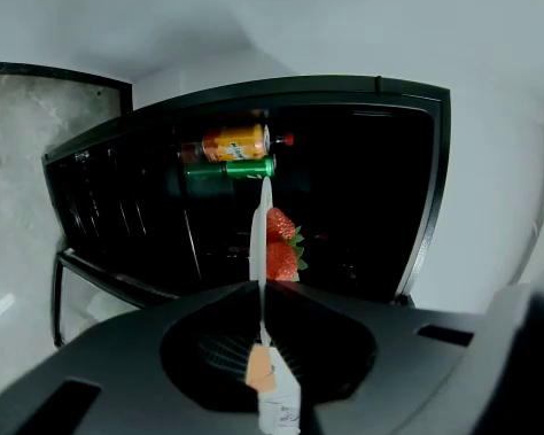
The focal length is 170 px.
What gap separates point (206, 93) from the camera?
0.158 meters

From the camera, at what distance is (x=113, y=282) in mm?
332

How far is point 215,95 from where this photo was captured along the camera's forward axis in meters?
0.158

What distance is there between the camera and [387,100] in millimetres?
137

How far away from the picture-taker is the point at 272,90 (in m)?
0.149

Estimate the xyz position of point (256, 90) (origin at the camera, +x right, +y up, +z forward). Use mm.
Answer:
(-14, 132, 150)

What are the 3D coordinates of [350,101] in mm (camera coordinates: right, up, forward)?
(82, 114, 145)

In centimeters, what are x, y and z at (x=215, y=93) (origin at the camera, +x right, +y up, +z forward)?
(-6.2, 13.8, 15.7)

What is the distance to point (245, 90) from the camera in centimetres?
15.2

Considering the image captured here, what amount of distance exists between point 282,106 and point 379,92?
0.102 meters

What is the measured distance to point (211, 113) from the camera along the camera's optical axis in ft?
0.563

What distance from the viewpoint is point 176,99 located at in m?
0.163

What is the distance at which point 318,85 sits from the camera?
14.1 centimetres
